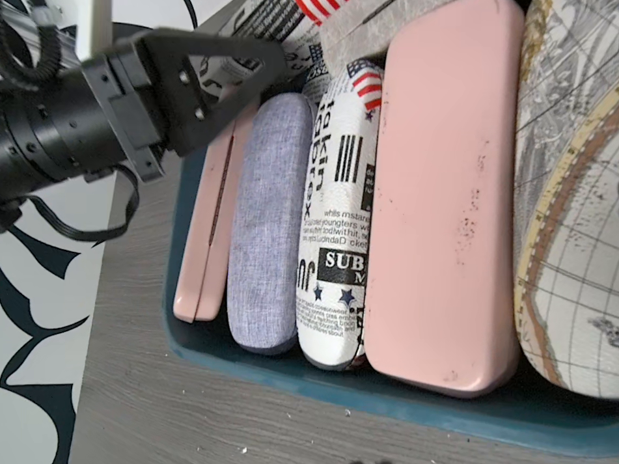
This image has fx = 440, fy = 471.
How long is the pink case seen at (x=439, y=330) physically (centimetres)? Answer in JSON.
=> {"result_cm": 15.8}
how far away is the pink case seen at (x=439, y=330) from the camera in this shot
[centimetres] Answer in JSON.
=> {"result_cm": 18.3}
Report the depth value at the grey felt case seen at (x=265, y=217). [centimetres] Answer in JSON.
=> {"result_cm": 27.8}
